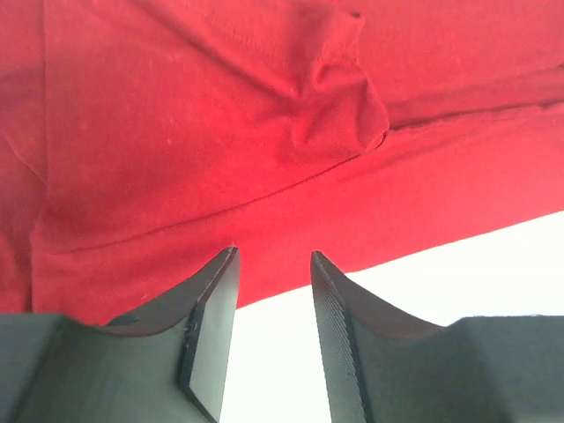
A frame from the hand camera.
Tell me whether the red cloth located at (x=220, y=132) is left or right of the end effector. left
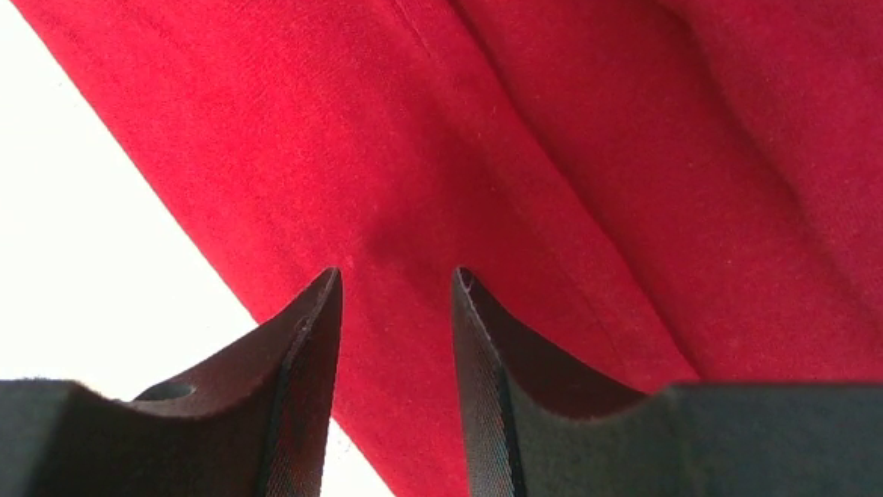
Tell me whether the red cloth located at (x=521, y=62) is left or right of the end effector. right
